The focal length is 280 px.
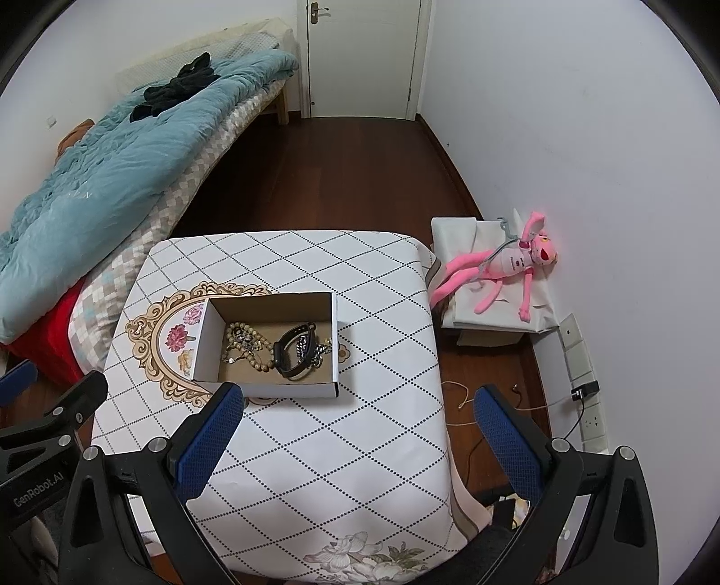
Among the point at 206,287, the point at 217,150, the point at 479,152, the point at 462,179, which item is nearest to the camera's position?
the point at 206,287

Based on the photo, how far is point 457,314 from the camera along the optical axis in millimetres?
711

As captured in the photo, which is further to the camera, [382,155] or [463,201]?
[382,155]

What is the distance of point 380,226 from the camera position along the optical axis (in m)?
1.187

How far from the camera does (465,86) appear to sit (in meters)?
1.018

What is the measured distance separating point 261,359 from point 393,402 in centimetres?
19.4

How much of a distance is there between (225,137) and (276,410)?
1.021m

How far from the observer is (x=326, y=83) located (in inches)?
64.30

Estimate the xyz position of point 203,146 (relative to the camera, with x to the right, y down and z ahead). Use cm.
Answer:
(-51.4, -53.0, 70.7)

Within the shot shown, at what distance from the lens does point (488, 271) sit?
0.782 m

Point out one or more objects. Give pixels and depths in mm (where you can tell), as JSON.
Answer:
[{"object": "pink plush toy", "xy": [508, 266], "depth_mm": 741}, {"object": "open cardboard box", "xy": [331, 342]}, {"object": "black watch", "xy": [293, 351], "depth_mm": 382}, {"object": "tan bead bracelet", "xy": [243, 341]}, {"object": "white diamond-patterned table", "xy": [360, 432], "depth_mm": 330}]

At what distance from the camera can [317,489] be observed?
0.286 m

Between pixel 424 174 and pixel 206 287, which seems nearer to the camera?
pixel 206 287

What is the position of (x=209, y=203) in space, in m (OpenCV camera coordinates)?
(-0.784, -0.541, 1.244)

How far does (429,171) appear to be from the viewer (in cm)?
147.5

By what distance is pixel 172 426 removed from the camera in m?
0.308

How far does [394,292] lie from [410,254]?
9.1 centimetres

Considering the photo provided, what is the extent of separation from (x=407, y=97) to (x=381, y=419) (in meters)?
2.336
